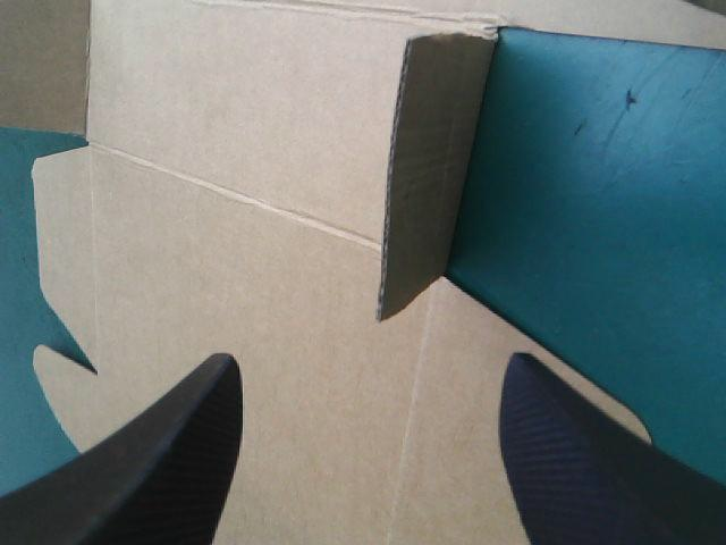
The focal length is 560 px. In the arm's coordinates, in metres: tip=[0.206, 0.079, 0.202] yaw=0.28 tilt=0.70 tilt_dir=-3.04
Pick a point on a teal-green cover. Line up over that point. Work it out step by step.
Teal-green cover: at (591, 235)
Going straight down, the gripper lands at: (570, 274)
Error right in the picture ~ 0.007 m
Error up in the picture ~ 0.016 m
Picture right, in the arm's axes = (cos(yaw), sin(yaw)) = (cos(0.28), sin(0.28)) = (0.961, 0.276)
Picture up, in the arm's axes = (-sin(yaw), cos(yaw)) = (-0.276, 0.961)
Move = error right * picture right + error up * picture up = 0.007 * (0.961, 0.276) + 0.016 * (-0.276, 0.961) = (0.002, 0.017) m
Goal = tip + move = (0.206, 0.079) + (0.002, 0.017) = (0.208, 0.096) m
Distance to move = sqrt(0.002**2 + 0.017**2) = 0.017 m
Lined up already (within 0.02 m)? 0.017 < 0.02, so yes
